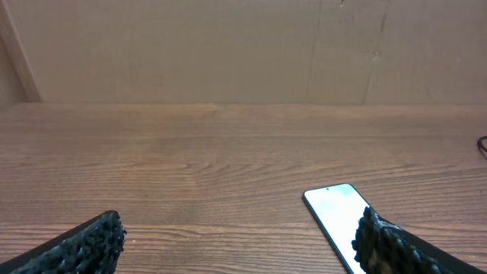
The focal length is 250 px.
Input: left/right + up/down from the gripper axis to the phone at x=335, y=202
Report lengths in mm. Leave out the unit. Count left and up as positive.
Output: (-119, -144)
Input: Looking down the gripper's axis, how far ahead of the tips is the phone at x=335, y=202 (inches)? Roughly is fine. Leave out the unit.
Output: 7
